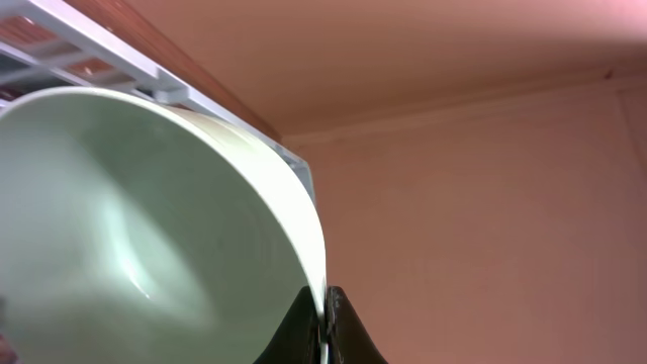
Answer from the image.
- the spot at (627, 31) distance from viewpoint: 45.0 cm
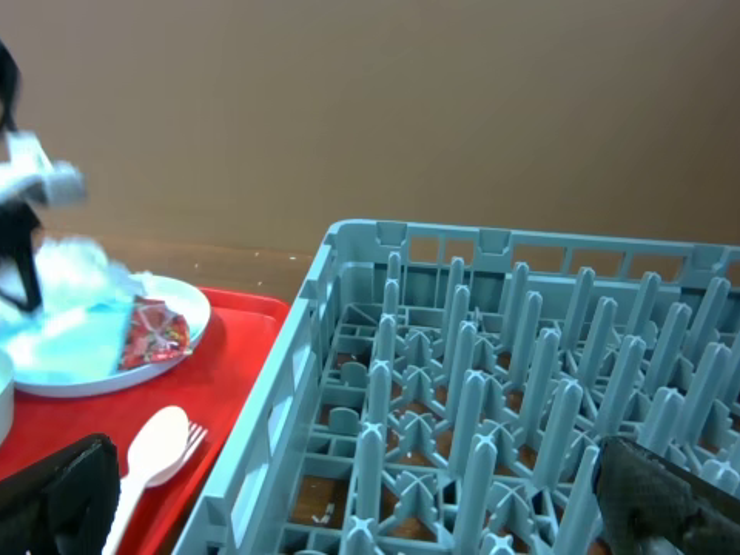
- the spot at (276, 213) distance from viewpoint: 62.3 cm
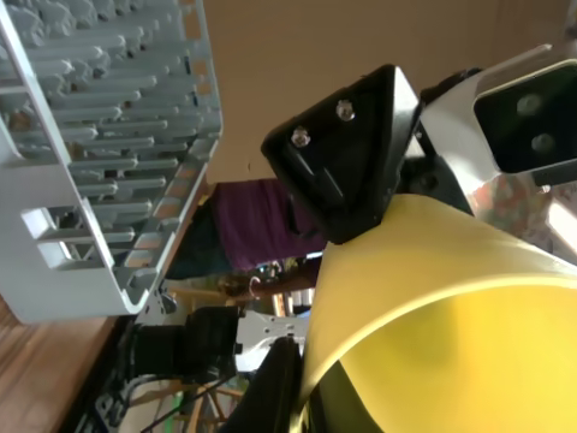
- the spot at (168, 167) distance from viewpoint: 54.1 cm
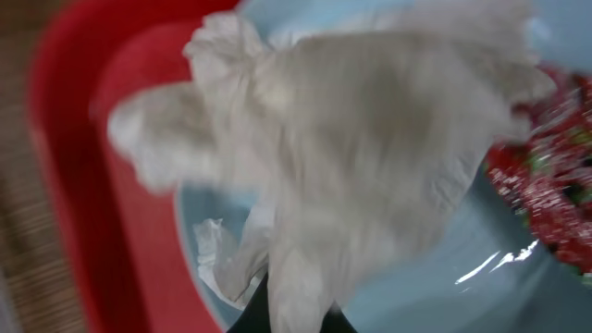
- the spot at (73, 283) distance from viewpoint: 12.0 cm
